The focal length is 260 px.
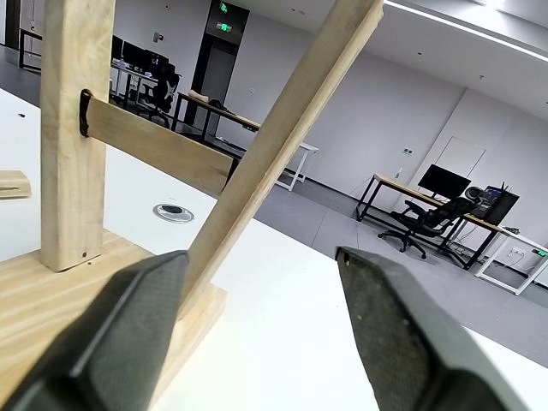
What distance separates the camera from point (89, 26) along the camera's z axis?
0.144m

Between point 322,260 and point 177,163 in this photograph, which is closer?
point 177,163

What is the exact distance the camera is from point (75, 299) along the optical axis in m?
0.167

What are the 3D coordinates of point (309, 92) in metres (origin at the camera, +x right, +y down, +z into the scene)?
(0.019, -0.065, 0.126)

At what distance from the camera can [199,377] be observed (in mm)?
184

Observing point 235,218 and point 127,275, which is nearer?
point 127,275

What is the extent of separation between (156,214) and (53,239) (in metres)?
0.181

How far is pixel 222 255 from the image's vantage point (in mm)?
157

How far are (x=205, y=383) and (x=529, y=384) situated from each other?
1.284 feet

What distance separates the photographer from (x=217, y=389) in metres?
0.181

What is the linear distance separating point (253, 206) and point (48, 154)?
0.131 meters

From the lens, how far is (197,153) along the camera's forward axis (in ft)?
0.500

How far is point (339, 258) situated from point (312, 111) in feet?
0.245

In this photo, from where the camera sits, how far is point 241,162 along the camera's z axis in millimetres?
143

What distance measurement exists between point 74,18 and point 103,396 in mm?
183

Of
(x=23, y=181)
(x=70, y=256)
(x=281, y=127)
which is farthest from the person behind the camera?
(x=23, y=181)

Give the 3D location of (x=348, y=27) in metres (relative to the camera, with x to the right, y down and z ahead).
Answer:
(0.036, -0.092, 0.119)

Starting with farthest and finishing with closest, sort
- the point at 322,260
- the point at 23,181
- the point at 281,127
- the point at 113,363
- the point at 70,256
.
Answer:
the point at 322,260 > the point at 23,181 > the point at 70,256 > the point at 281,127 > the point at 113,363

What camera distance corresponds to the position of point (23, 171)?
0.334m

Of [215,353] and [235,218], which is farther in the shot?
[215,353]

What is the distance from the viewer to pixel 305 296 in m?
0.310

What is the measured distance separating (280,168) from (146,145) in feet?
0.280

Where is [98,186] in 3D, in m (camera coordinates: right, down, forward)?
(-0.122, -0.029, 0.186)
